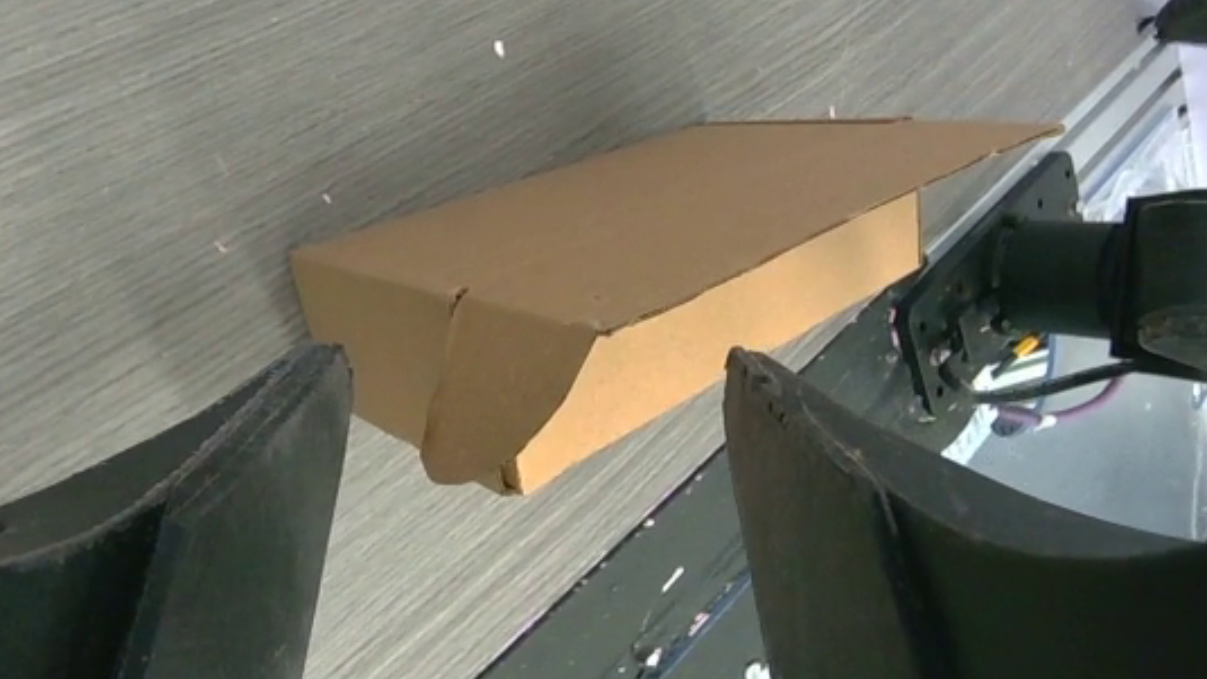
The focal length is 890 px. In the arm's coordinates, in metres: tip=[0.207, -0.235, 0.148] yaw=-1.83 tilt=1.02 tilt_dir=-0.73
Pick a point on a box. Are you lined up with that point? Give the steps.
Box: pixel (524, 319)
Spot straight below the gripper: (264, 314)
Offset right in the picture ≈ 0.016 m
Offset up in the picture ≈ 0.004 m
Picture right, in the arm's axes = (cos(yaw), sin(yaw)) = (cos(-1.83), sin(-1.83)) = (-0.256, -0.967)
Picture up, in the arm's axes = (-sin(yaw), cos(yaw)) = (0.967, -0.256)
Move = offset right × picture right + offset up × picture up = 0.016 × (-0.256, -0.967) + 0.004 × (0.967, -0.256) = (0.000, -0.016) m
Target = tip + move = (0.207, -0.235) + (0.000, -0.016) = (0.207, -0.251) m
Distance to move = √(0.000² + (-0.016)²) = 0.016 m
Lined up (within 0.02 m)? 0.016 < 0.02, so yes
